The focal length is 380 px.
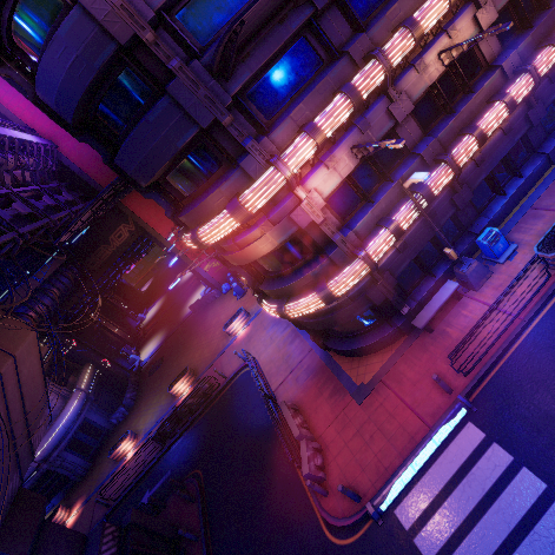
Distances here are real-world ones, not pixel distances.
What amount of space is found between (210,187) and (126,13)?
5394 mm

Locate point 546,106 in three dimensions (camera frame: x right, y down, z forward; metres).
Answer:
(11.84, -7.54, 15.38)

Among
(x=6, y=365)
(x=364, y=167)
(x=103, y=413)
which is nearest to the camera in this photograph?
(x=364, y=167)

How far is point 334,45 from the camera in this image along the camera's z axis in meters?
12.8

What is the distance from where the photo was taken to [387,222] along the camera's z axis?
14053 mm

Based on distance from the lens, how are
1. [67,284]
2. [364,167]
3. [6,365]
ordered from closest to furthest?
[364,167] → [6,365] → [67,284]

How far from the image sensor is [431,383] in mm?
13847

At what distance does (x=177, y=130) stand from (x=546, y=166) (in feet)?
52.8

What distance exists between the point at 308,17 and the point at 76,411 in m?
33.4

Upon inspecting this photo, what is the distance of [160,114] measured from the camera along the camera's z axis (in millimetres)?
11810

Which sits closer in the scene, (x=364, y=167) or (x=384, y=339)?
(x=364, y=167)

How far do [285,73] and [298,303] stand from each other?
8502 mm

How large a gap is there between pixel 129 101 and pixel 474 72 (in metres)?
13.5

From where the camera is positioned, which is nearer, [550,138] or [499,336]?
[499,336]

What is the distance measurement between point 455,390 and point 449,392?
23 cm

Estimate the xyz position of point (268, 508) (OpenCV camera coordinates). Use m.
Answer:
(-0.31, 9.61, 16.24)

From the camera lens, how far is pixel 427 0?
40.7 feet

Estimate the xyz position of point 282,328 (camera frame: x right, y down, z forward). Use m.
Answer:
(0.42, 3.26, 24.95)

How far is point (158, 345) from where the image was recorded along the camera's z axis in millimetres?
42036

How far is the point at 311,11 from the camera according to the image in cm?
1197

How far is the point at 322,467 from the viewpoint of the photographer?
49.2 ft

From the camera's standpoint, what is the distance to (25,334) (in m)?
18.1

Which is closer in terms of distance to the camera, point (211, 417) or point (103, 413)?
point (211, 417)
